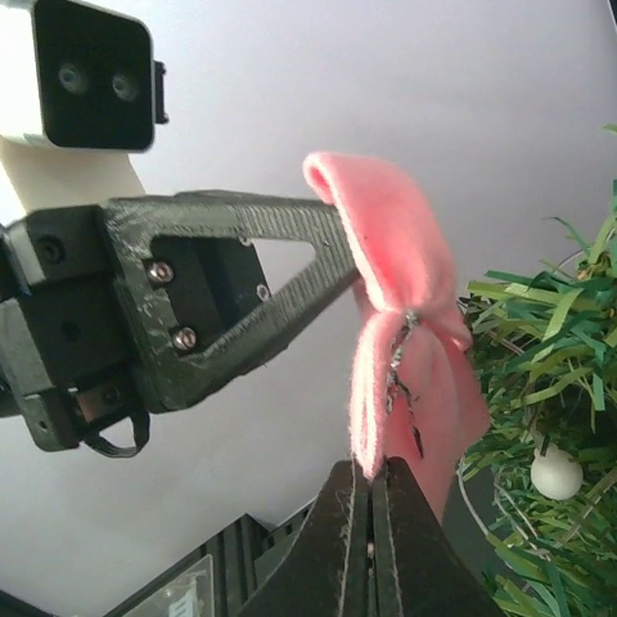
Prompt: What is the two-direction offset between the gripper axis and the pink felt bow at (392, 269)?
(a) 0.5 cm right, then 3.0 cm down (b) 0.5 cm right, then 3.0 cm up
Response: (b) 0.5 cm right, then 3.0 cm up

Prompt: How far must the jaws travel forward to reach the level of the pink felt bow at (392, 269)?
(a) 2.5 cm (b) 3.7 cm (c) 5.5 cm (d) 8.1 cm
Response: (b) 3.7 cm

